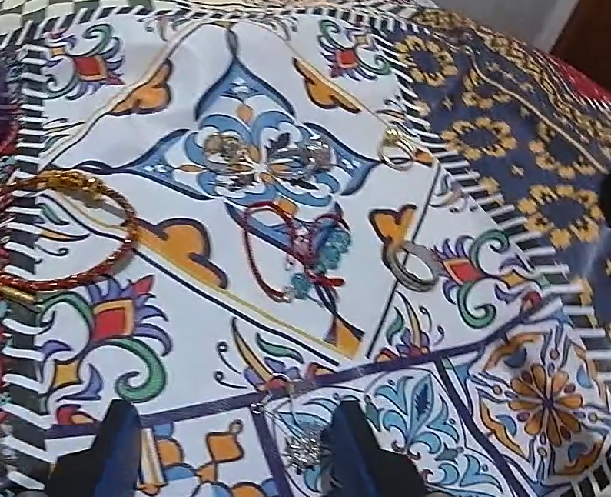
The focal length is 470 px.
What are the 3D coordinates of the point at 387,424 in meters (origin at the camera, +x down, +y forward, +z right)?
(0.053, 0.136, 0.026)

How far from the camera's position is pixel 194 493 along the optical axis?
0.346 feet

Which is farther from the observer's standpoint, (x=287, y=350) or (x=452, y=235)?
(x=452, y=235)

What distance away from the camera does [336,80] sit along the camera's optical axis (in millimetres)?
244

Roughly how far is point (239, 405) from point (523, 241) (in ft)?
0.45

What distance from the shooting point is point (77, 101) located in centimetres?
19.4

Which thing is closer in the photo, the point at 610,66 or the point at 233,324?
the point at 233,324

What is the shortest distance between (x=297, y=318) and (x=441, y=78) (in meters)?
0.20

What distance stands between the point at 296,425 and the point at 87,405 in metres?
0.06

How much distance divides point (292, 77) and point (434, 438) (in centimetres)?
17.9

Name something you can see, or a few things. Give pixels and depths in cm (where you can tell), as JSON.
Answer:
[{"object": "patchwork bedspread", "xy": [542, 168], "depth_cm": 21.7}, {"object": "thin silver chain", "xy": [297, 441]}, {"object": "gold ring", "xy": [397, 149]}, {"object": "red cord bracelet", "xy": [297, 253]}, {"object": "silver ring", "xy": [416, 264]}]

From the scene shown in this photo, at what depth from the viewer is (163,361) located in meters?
0.13

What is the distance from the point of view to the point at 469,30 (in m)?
0.30

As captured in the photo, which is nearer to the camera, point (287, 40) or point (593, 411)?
point (593, 411)

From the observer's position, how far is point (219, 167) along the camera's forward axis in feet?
0.65

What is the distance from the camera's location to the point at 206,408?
0.12 meters

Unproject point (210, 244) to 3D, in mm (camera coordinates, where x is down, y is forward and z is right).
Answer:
(-2, 162, -33)

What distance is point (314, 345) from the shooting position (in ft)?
0.48
